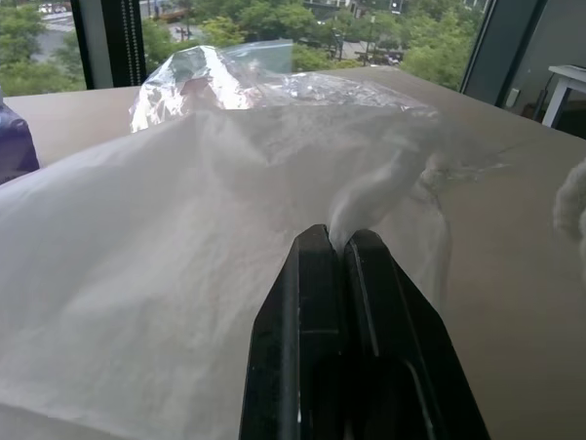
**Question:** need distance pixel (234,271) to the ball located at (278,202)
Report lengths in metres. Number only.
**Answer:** ball not found

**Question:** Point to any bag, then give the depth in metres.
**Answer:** (181,255), 0.117 m

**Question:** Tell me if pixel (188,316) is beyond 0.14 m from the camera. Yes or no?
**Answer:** no

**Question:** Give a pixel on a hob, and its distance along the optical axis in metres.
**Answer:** not in the image

